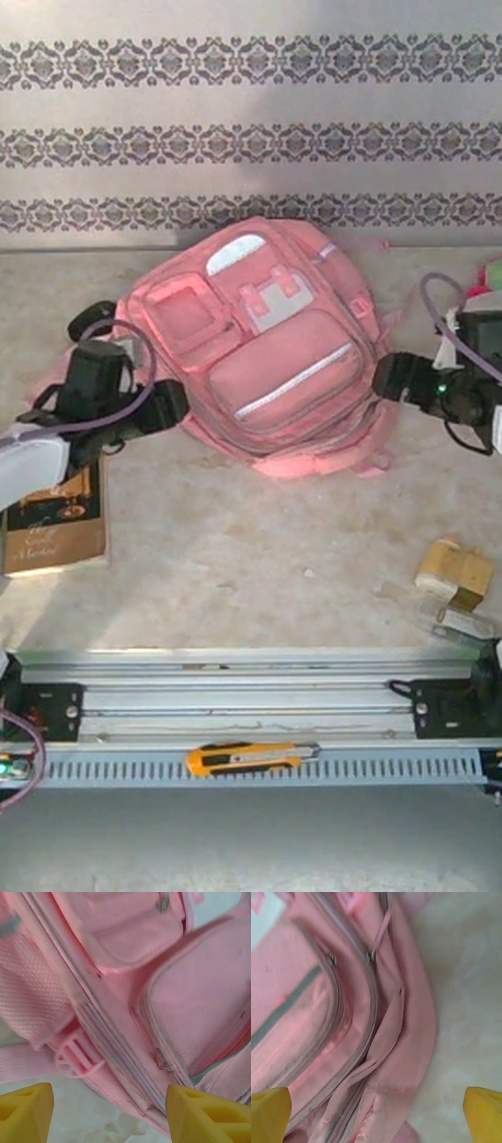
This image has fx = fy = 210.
From the camera's viewpoint, the closer of point (196,943) and point (121,963) is point (121,963).
Of point (89,1076) and point (8,948), nearest the camera position is point (8,948).
Checking point (104,1041) against point (148,918), the farther from the camera turns out to be point (148,918).
From where the picture was taken, point (120,1094) is about 0.16m away.
The estimated distance from point (196,943) to point (89,1076) is 0.17m.
